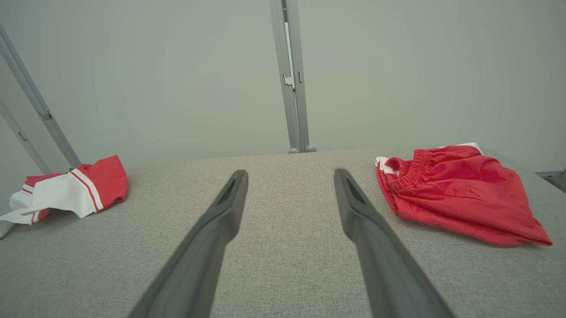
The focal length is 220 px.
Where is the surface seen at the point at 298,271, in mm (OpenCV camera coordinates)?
(15, 97, 219)

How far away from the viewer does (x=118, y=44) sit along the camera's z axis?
2.065 feet

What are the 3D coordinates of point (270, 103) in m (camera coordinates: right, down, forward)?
(-0.039, -0.215, 0.641)

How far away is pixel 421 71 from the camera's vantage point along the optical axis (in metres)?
0.532

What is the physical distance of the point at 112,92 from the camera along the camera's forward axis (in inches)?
28.02

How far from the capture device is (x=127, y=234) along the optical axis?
30.0cm

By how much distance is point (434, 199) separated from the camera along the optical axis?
0.824ft

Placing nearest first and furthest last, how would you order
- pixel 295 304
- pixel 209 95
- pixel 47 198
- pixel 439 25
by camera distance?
pixel 295 304
pixel 47 198
pixel 439 25
pixel 209 95

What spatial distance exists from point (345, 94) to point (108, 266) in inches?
23.75

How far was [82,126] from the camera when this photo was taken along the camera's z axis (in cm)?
79.3

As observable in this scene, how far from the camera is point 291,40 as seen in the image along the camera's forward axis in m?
0.530

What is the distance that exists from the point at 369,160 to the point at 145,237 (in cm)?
38.0

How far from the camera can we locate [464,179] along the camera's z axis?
263mm

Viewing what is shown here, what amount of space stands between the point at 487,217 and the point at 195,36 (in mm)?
714

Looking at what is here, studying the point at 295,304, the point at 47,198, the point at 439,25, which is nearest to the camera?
the point at 295,304

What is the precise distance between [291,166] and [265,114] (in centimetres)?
31.0

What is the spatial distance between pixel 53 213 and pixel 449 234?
1.999 feet

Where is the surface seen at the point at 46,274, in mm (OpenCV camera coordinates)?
(-303, 126, 257)

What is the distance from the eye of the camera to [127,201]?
0.371m

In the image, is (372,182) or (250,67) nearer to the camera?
(372,182)

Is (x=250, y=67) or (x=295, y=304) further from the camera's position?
(x=250, y=67)

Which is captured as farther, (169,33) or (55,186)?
(169,33)

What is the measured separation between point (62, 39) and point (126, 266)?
840mm
